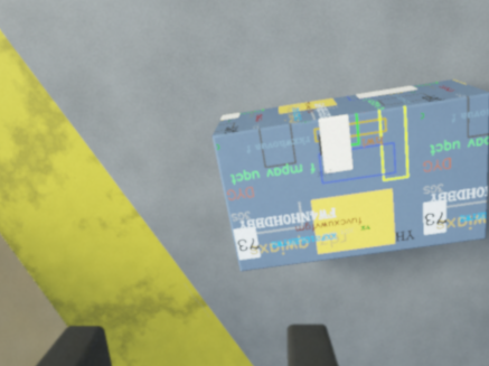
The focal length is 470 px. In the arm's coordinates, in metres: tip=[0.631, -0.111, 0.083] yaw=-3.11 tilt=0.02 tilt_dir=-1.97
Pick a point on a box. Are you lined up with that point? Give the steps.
Box: at (356, 174)
Going straight down, the gripper lands at: (236, 188)
Gap right in the picture ≈ 0.052 m
Gap up in the picture ≈ 0.019 m
Picture right, in the arm's axes = (cos(yaw), sin(yaw)) = (cos(-3.11), sin(-3.11)) = (-1.000, -0.032)
Picture up, in the arm's axes = (-sin(yaw), cos(yaw)) = (0.032, -1.000)
Move = gap right × picture right + gap up × picture up = 0.052 × (-1.000, -0.032) + 0.019 × (0.032, -1.000) = (-0.051, -0.021) m
Goal = tip + move = (0.631, -0.111) + (-0.051, -0.021) = (0.580, -0.132) m
Distance to move = √((-0.051)² + (-0.021)²) = 0.055 m
Lined up (within 0.02 m)? 0.055 ≥ 0.02, so no
